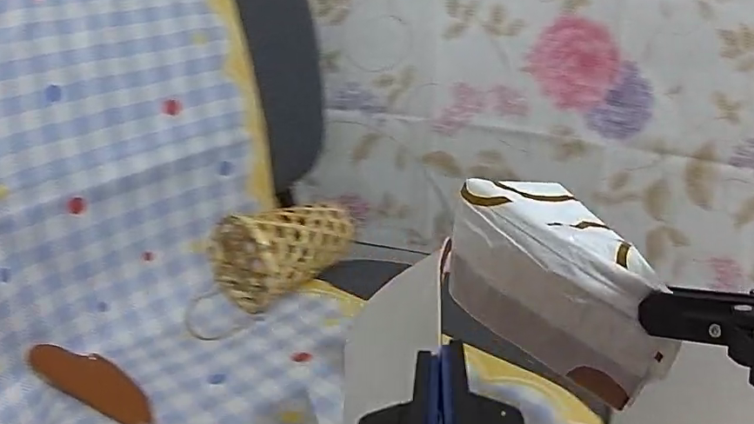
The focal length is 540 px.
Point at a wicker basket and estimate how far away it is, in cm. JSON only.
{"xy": [264, 255], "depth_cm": 45.8}
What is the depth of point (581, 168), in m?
0.626
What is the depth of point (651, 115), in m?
0.578
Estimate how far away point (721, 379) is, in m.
0.668
